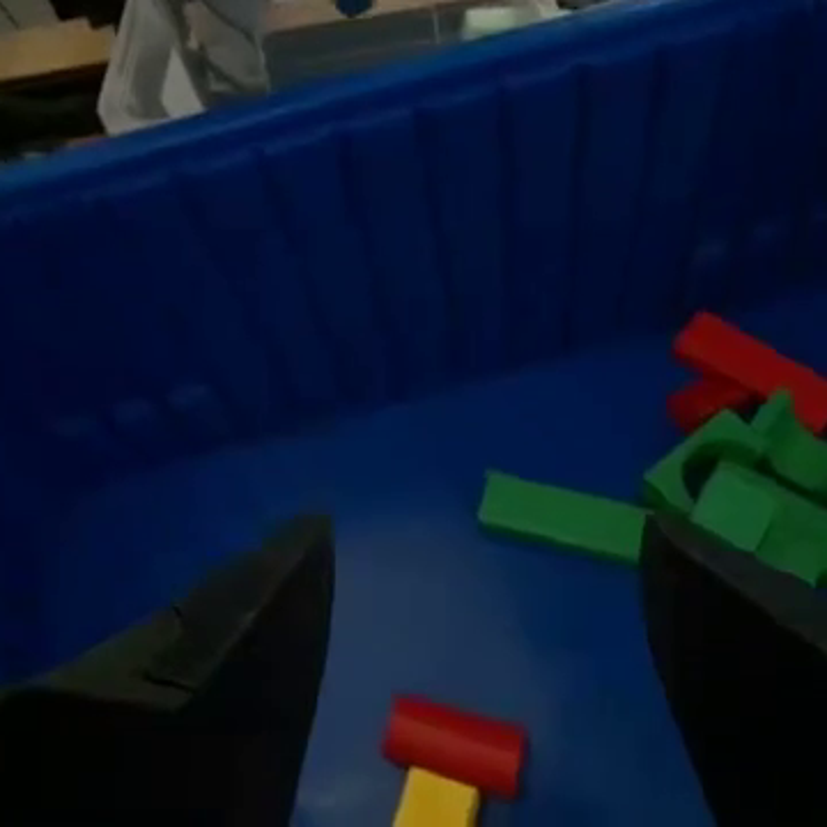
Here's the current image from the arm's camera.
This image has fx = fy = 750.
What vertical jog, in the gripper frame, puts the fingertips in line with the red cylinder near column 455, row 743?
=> down by 18.6 cm
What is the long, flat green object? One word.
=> Block
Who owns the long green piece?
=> The photo can't show who owns the long green piece.
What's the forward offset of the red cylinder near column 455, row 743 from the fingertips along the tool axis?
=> 15.1 cm
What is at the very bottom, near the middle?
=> It is a yellow block, partly cut off by the photo's edge.
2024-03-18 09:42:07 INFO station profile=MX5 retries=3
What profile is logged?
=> The logged profile is MX5.
